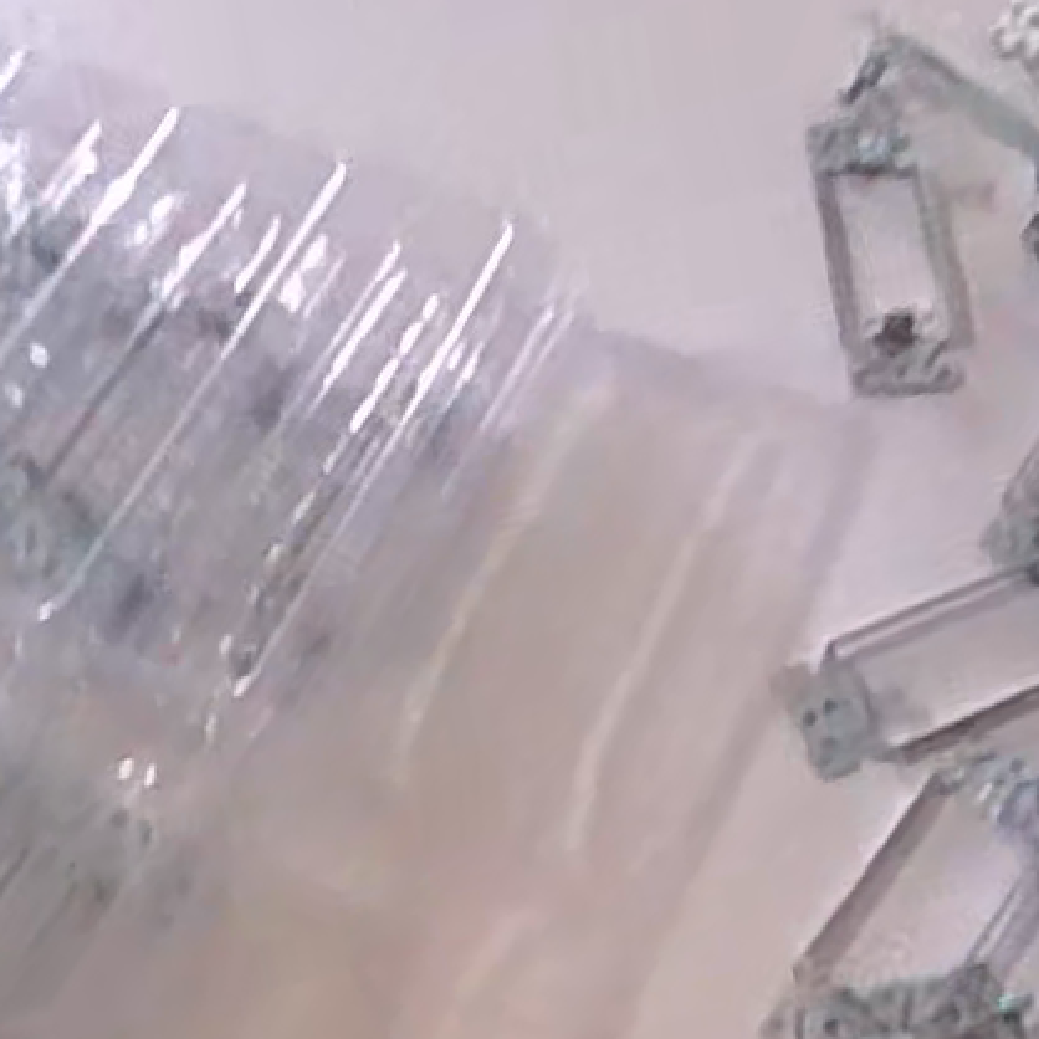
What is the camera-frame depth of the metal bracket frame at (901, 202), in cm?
57.0
